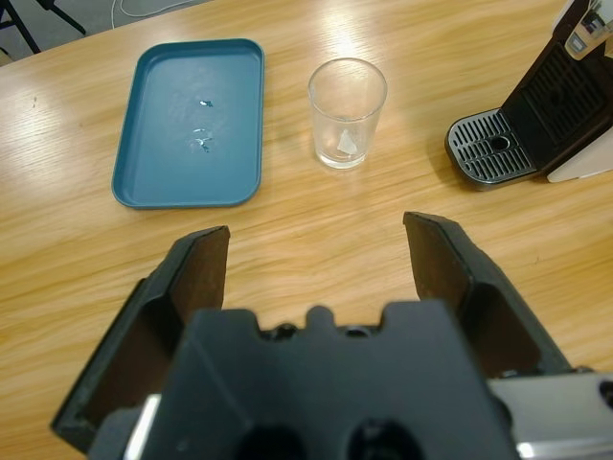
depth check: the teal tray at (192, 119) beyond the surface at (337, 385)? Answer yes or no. Yes
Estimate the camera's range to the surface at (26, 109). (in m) 0.370 m
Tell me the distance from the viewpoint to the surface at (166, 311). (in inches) 3.0 in
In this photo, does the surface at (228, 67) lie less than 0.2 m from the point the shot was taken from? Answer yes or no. No
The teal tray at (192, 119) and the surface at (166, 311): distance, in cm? 34.9 cm
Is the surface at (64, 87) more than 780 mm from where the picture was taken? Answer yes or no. No
